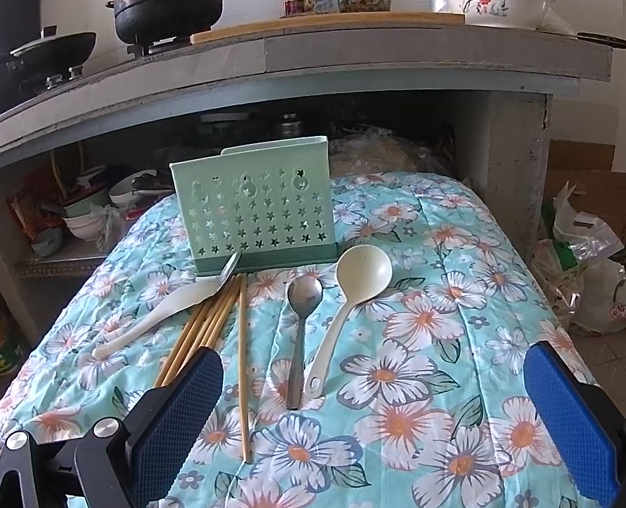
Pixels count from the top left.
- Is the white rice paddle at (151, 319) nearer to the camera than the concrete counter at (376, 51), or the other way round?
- The white rice paddle is the nearer one.
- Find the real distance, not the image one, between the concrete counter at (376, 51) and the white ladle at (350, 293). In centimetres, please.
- The distance is about 37.1 cm.
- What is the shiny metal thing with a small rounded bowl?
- A metal spoon
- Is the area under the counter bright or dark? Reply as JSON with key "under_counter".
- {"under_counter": "dark"}
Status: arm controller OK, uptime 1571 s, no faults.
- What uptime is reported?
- 1571 s
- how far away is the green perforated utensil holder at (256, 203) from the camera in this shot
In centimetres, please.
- 41.9 cm, roughly.
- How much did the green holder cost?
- I can't tell its price from a photo.
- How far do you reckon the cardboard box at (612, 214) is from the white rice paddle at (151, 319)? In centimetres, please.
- It comes to 113.3 cm.
